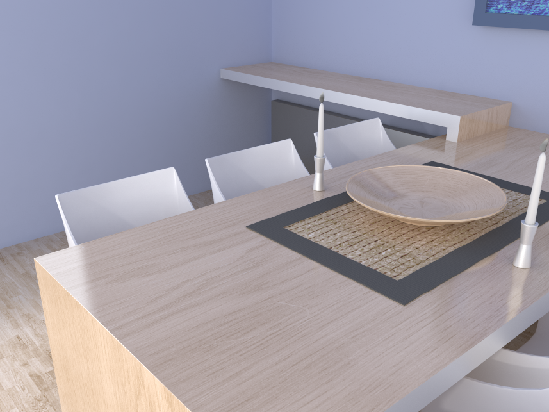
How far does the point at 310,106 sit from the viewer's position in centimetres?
393

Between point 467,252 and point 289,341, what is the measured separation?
0.65 meters

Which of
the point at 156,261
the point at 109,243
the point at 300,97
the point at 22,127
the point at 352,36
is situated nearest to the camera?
the point at 156,261

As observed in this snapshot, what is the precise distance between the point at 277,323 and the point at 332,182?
0.94m

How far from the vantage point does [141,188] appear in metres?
2.02

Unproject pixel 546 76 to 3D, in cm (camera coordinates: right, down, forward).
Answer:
(128, -61, 269)

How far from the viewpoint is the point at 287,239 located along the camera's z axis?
5.41 ft

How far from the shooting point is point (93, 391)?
1.44m

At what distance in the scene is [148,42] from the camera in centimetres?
343

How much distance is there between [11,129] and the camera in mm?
3052

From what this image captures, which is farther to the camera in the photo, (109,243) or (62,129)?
(62,129)

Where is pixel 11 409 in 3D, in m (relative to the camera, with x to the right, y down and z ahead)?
(-0.94, 0.73, 2.01)

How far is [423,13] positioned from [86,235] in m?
2.19

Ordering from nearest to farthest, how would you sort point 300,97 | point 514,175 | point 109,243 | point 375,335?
point 375,335, point 109,243, point 514,175, point 300,97

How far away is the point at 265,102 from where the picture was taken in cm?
418

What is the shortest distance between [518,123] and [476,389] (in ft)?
6.36

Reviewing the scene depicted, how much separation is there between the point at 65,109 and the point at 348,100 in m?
1.59

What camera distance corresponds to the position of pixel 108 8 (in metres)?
3.21

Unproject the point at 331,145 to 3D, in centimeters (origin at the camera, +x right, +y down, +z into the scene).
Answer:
(26, -28, 263)

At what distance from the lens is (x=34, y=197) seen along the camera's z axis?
3.24m

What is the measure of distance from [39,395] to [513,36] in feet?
8.58

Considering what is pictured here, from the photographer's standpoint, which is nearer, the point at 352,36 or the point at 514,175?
the point at 514,175

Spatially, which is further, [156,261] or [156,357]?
[156,261]
